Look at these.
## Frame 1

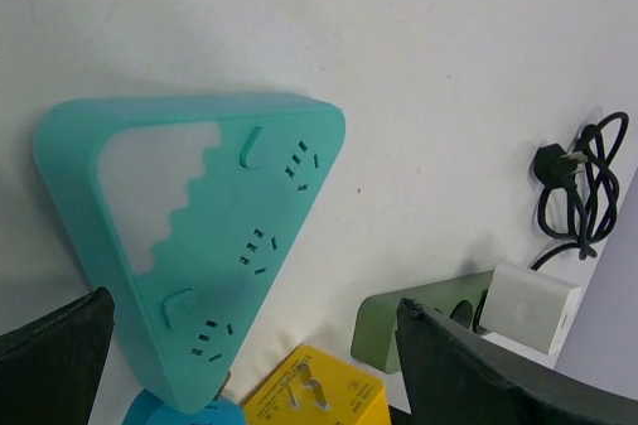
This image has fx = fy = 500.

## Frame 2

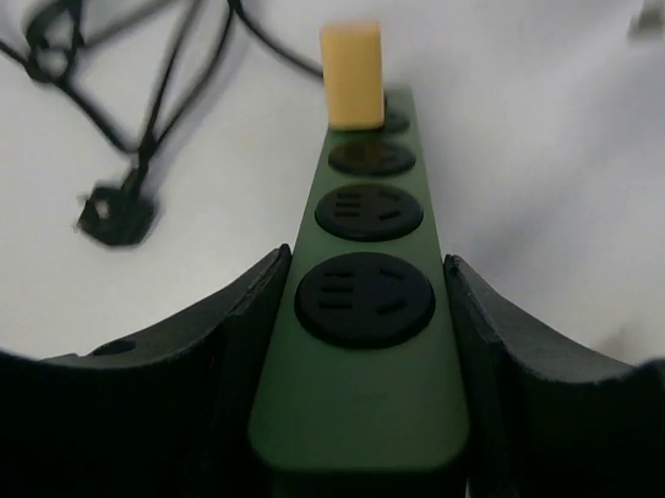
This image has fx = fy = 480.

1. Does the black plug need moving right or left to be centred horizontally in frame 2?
right
